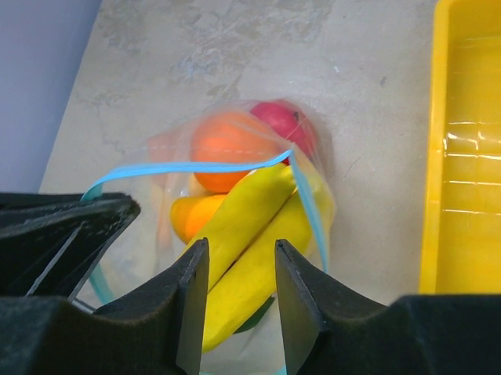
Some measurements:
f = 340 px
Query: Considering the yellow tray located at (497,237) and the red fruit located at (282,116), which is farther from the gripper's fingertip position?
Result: The yellow tray.
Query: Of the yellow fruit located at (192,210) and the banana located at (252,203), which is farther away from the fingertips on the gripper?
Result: The yellow fruit.
